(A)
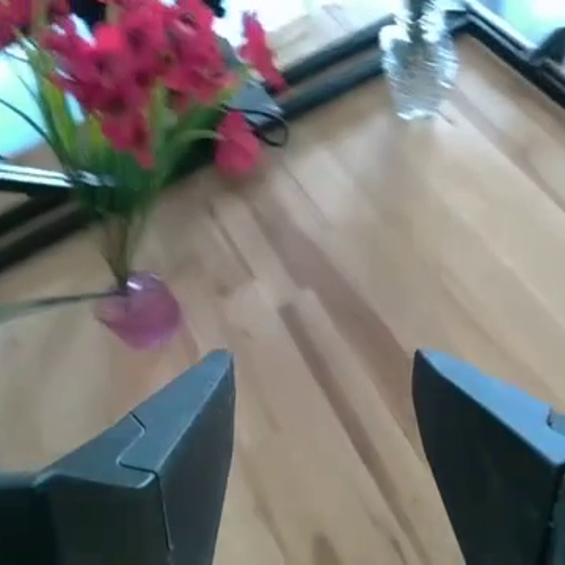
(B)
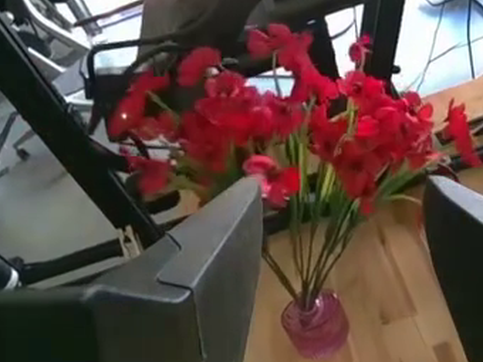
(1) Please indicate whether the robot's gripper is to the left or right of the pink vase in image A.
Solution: right
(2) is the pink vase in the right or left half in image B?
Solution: right
